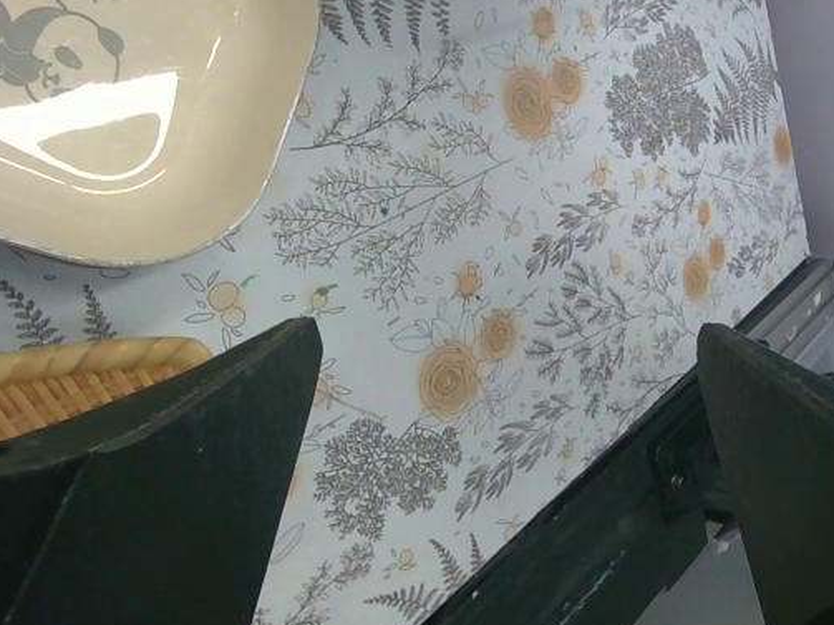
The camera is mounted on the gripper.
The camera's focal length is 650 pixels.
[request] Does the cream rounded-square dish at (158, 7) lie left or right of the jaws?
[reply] Looks like left.
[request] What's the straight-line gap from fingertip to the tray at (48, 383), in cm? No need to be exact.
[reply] The gap is 15 cm.
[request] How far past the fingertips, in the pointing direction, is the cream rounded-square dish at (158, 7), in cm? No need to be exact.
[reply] It's 14 cm.
